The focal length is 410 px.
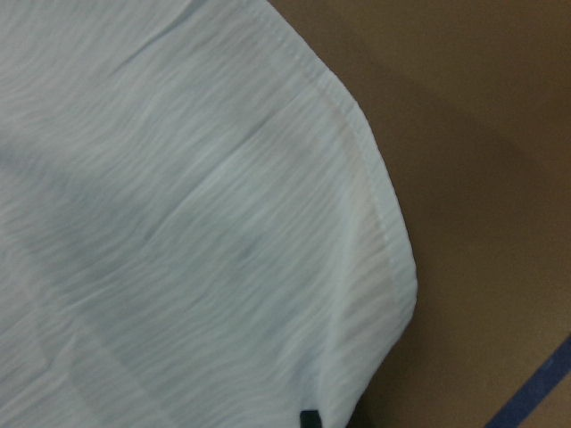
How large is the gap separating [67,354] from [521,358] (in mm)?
192

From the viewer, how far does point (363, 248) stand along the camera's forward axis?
0.17 metres

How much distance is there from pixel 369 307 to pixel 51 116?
0.538 feet

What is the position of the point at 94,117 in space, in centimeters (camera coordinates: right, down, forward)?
(-8.7, -4.3, 18.7)

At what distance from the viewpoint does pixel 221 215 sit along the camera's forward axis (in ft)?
0.59

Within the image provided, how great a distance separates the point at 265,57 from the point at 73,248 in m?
0.12

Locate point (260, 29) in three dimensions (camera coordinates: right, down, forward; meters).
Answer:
(-0.012, -0.082, 0.185)

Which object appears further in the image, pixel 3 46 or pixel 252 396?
pixel 3 46

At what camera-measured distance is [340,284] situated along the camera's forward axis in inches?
6.62

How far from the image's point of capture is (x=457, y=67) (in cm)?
17.9

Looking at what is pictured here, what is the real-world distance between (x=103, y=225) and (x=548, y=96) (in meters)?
0.20

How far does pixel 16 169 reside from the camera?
18.4 cm

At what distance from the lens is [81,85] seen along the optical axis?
18.8cm

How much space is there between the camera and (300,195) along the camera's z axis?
18.0 cm

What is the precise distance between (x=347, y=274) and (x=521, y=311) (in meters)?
0.07

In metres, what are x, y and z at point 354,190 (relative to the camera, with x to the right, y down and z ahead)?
(0.029, -0.010, 0.177)

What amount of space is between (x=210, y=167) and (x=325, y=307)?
78 millimetres

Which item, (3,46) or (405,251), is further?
(3,46)

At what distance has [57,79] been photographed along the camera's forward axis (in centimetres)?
18.9

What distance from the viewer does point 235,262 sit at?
0.592 feet
